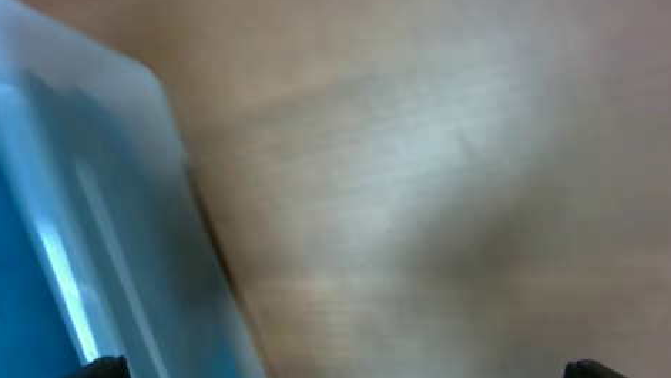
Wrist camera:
### What distance separates pixel [405, 29] from the camera?
Options: 0.08 m | 0.26 m | 0.04 m | 0.14 m
0.26 m

### Depth estimate for pixel [646, 82], please.
Options: 0.03 m | 0.12 m | 0.06 m | 0.23 m
0.23 m

### Pixel [20, 365] from pixel [405, 29], distance?
Options: 0.25 m | 0.14 m
0.25 m

### which of pixel [20, 365] and pixel [633, 361] does the camera see from farther away
Options: pixel [20, 365] | pixel [633, 361]
pixel [633, 361]

